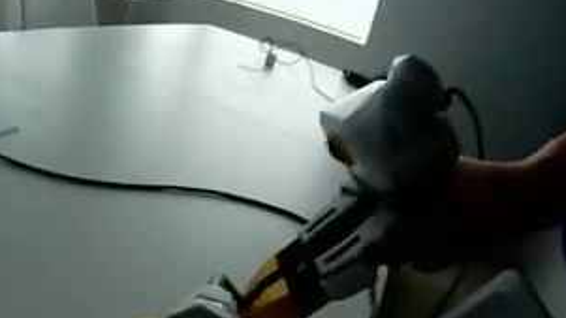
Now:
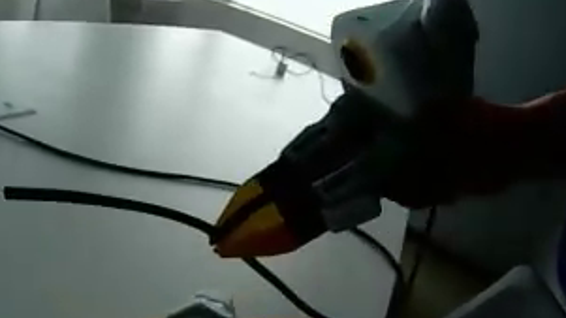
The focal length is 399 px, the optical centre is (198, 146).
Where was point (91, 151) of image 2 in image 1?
[77, 166]
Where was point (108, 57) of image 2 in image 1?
[95, 63]
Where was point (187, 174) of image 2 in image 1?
[176, 184]
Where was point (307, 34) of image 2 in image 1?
[295, 21]
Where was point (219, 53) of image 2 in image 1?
[207, 49]
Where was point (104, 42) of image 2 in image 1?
[91, 47]
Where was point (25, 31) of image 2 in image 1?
[12, 42]
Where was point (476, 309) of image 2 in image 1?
[467, 311]
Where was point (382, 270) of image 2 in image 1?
hidden
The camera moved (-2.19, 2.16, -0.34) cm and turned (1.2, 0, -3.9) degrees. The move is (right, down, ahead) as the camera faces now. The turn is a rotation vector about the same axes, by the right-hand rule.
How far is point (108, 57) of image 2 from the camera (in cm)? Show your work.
Match in image 1: (95, 63)
Lens distortion: small
Corrected for the turn = (95, 63) rotated by (-1.2, 0, 3.9) degrees = (101, 65)
Disparity in y = 65 - 57 = 8 px, too small to triangulate
Estimated depth ≈ 103.2 cm
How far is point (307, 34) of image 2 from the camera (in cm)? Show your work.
Match in image 1: (295, 21)
Lens distortion: too large to triangulate
Estimated depth ≈ 249.8 cm
